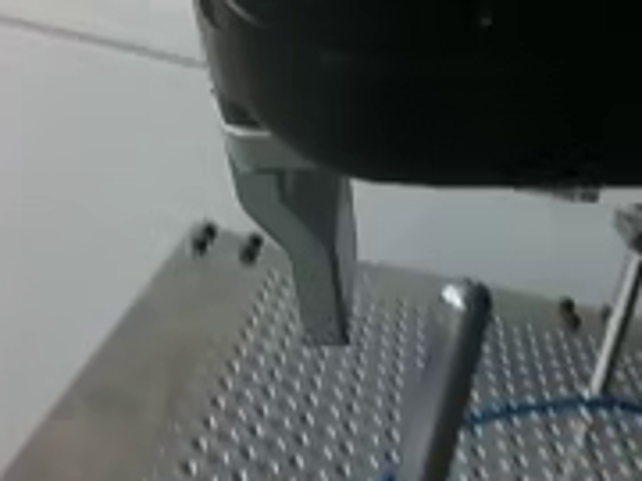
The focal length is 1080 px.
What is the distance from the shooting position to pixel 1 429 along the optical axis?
130.5 cm

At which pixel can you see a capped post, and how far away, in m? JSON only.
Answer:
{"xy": [622, 322], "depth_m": 0.554}

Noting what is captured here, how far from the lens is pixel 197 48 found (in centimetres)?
115.1

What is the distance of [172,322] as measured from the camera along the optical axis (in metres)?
0.570

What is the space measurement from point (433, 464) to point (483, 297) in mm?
39

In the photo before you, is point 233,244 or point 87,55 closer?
point 233,244

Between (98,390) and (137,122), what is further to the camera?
(137,122)

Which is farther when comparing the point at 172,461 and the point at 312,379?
the point at 312,379

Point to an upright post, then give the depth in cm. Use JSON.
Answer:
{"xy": [426, 461], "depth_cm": 23.0}

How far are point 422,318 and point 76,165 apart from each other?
0.640 meters

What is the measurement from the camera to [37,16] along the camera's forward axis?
45.01 inches

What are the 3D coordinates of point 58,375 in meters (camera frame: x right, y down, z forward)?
(-0.294, 0.154, 1.276)

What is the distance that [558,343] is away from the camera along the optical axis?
64.4 centimetres

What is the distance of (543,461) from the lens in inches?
19.53

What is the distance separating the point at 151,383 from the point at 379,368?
123 millimetres

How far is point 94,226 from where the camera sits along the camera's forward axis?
3.959 ft

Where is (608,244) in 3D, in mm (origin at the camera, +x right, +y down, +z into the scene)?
(308, 3, 1140)

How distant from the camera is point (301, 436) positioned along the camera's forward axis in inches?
18.85

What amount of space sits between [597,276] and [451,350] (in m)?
0.970
